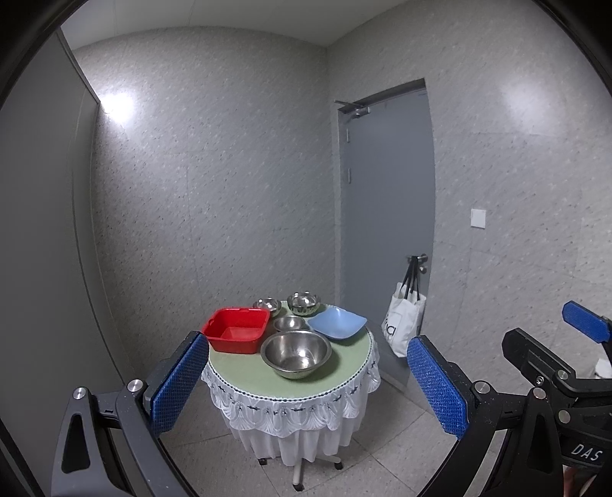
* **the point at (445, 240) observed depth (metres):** 1.07
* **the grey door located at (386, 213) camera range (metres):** 1.46
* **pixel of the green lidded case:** Not found.
